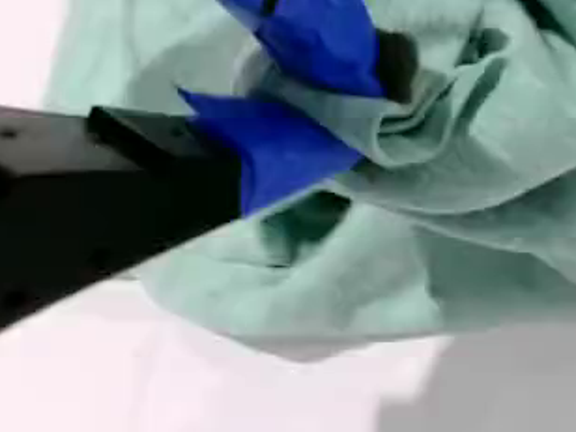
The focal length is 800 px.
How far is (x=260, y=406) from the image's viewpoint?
20.7cm

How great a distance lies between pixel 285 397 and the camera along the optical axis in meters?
0.20

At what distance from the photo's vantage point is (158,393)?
235mm

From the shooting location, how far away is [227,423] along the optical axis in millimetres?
215

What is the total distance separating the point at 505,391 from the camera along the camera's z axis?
15.8 cm

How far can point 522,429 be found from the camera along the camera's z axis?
15.5 cm

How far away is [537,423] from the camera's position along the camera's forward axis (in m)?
0.15

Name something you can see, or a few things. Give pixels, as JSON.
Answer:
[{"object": "t-shirt", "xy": [541, 47]}]
